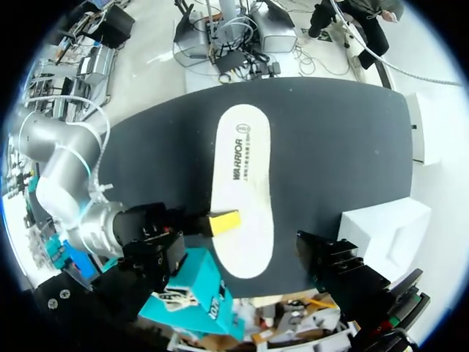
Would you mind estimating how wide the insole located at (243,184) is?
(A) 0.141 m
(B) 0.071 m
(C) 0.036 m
B
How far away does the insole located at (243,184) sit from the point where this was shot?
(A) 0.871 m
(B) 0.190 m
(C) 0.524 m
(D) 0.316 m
B
